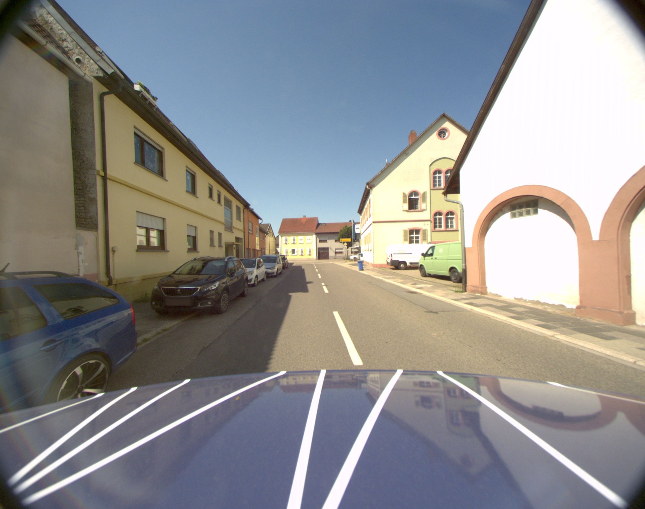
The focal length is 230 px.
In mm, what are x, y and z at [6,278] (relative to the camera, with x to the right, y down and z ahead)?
(-6251, 415, 4464)

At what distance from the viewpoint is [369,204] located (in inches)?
991

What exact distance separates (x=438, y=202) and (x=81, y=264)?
2412 centimetres

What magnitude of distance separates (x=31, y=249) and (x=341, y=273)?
1589 centimetres

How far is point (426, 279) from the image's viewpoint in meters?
13.2

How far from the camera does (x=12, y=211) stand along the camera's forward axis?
15.0ft

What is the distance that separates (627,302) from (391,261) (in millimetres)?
15060

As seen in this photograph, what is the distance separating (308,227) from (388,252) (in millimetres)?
41070

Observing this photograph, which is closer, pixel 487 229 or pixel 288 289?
pixel 487 229

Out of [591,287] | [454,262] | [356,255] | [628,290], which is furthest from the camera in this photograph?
[356,255]

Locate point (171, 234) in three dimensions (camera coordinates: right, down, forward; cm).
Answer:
(-673, -101, 1002)

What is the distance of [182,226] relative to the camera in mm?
11007

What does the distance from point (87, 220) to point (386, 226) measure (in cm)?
2038

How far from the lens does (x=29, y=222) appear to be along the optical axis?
4.86 metres

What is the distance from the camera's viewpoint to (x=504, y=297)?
23.0 feet

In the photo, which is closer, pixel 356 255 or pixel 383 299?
pixel 383 299

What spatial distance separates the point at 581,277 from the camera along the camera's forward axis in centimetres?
487

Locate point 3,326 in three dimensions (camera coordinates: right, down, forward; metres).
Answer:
(-2.51, 0.54, 1.77)

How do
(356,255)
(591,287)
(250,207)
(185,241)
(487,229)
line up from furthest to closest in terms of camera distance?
1. (356,255)
2. (250,207)
3. (185,241)
4. (487,229)
5. (591,287)

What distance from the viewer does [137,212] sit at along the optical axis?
313 inches

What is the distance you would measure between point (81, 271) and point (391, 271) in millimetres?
17477

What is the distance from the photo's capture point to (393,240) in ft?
72.6

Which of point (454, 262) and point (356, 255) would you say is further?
point (356, 255)
